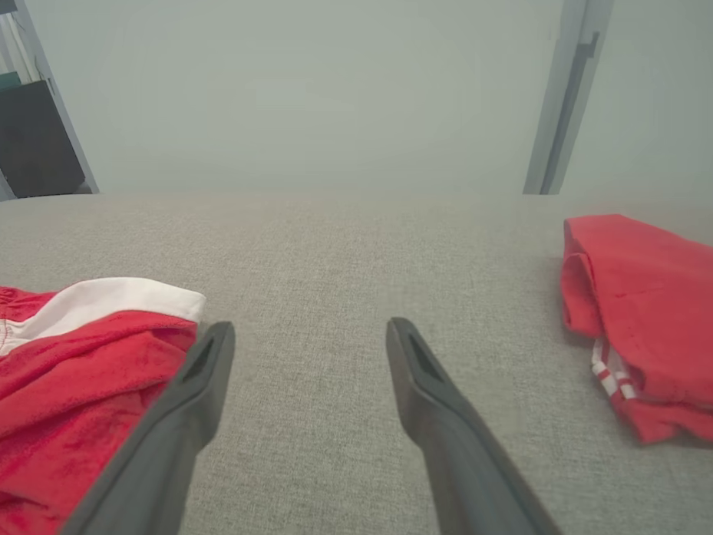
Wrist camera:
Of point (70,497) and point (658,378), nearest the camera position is point (70,497).
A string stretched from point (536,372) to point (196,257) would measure 28.2 centimetres.
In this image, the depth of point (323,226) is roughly 38.3 centimetres.
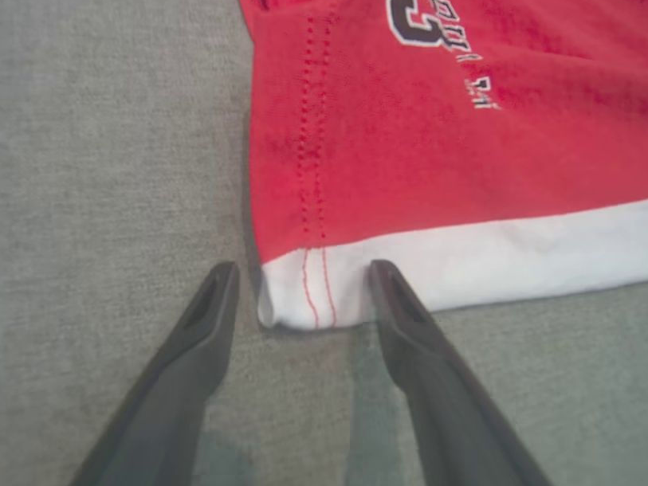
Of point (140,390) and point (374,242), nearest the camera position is point (140,390).
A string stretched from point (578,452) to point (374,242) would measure 9.9 centimetres.
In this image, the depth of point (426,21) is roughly 12.2 centimetres.
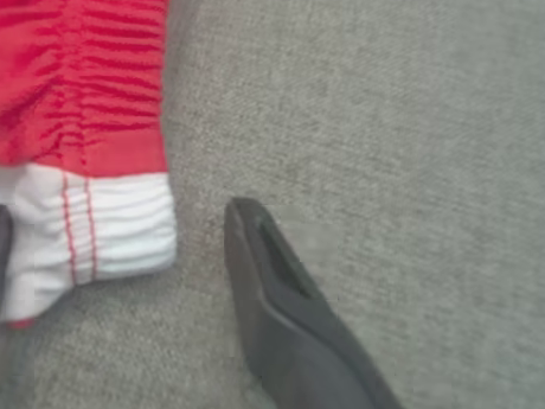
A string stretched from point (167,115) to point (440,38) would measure 6.1 centimetres.
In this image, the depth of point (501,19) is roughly 14.0 centimetres.
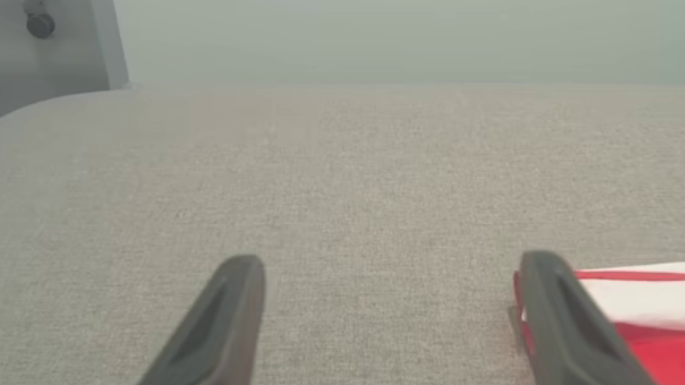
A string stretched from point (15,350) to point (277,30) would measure 64.6 centimetres.
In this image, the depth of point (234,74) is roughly 90.7 centimetres.
